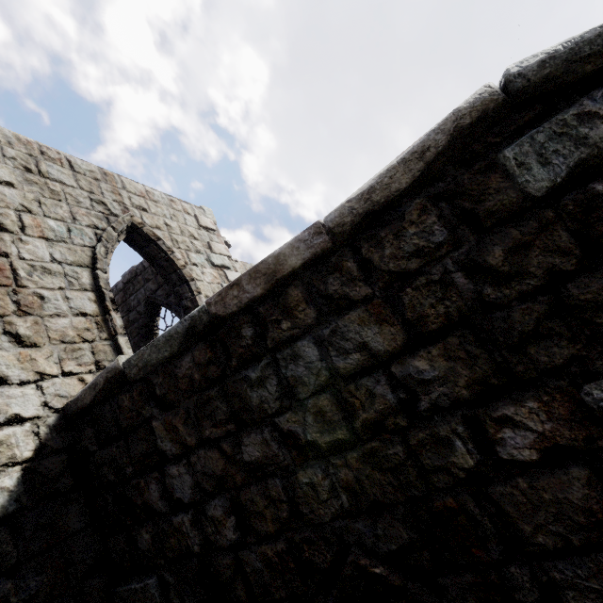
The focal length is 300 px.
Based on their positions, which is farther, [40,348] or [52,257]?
[52,257]

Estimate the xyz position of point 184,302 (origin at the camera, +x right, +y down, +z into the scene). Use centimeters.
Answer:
(-244, 3, 627)

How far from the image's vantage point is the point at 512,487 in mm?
1672

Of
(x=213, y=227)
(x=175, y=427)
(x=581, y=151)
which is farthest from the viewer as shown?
(x=213, y=227)

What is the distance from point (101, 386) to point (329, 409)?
8.27 ft

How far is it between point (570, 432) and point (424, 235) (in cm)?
131

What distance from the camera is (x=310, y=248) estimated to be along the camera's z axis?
2172 millimetres

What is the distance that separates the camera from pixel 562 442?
5.19 ft

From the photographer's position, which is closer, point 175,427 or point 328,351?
point 328,351

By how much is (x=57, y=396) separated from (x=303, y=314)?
330 cm

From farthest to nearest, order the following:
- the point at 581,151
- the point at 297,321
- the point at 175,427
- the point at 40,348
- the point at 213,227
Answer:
the point at 213,227, the point at 40,348, the point at 175,427, the point at 297,321, the point at 581,151

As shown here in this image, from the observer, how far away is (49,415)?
337 centimetres

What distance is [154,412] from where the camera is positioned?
9.44ft

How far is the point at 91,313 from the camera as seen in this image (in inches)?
171

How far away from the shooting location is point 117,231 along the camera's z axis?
5484 millimetres

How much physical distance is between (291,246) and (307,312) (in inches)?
19.8

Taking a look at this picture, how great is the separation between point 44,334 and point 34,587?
251 centimetres

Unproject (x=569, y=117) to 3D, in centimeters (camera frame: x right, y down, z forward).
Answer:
(140, -96, 157)

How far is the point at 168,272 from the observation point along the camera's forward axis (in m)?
6.32

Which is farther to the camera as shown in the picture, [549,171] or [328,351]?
[328,351]

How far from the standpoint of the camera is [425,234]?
1.88 m

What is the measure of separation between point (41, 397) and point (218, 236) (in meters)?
5.88

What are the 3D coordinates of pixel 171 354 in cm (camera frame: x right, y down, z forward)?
(-119, 49, 276)
